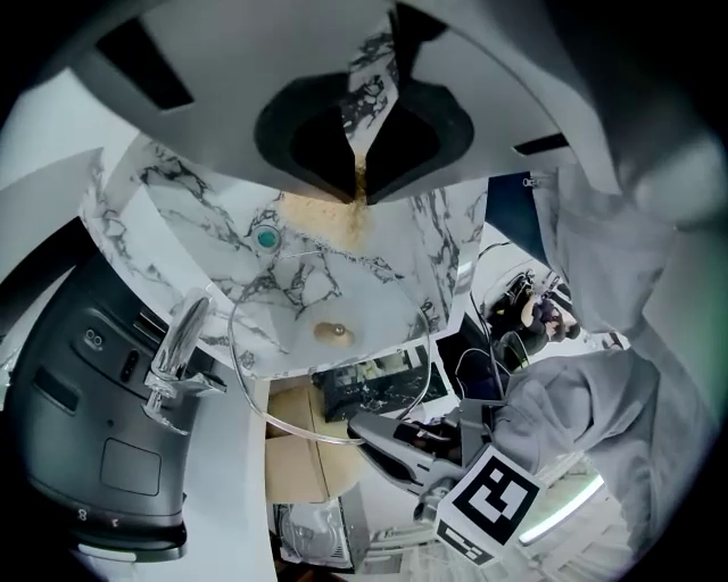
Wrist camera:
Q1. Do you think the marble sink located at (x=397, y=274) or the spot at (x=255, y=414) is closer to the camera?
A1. The marble sink located at (x=397, y=274)

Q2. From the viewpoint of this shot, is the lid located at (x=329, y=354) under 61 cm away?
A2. Yes

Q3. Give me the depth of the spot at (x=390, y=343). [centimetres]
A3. 30.4 cm

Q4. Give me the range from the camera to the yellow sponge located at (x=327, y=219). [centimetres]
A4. 11.5 cm

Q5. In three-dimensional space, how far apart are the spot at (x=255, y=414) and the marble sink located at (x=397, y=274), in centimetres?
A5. 72.3 cm

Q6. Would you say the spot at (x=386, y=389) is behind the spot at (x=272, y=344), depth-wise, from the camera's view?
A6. Yes

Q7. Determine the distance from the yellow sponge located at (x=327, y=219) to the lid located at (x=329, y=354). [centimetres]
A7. 27.5 cm

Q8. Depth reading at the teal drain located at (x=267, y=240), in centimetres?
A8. 30.6 cm

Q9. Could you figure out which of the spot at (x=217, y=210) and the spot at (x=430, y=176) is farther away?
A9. The spot at (x=217, y=210)

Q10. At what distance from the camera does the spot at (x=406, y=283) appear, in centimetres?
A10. 39.9 cm

